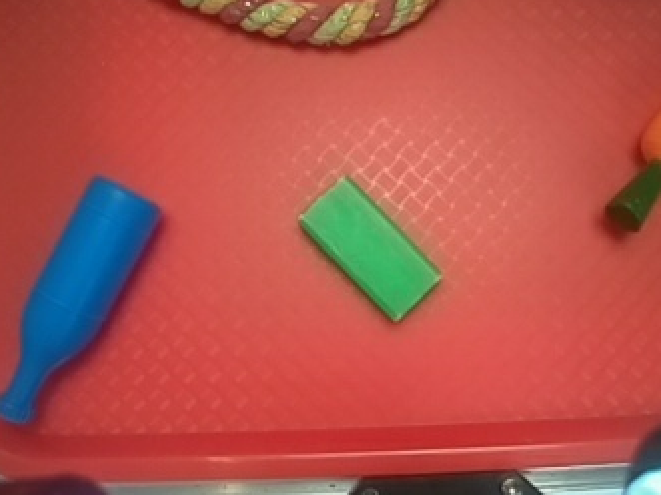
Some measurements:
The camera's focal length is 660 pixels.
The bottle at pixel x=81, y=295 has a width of 3.2 cm.
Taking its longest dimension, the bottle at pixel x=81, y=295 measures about 11.2 cm.
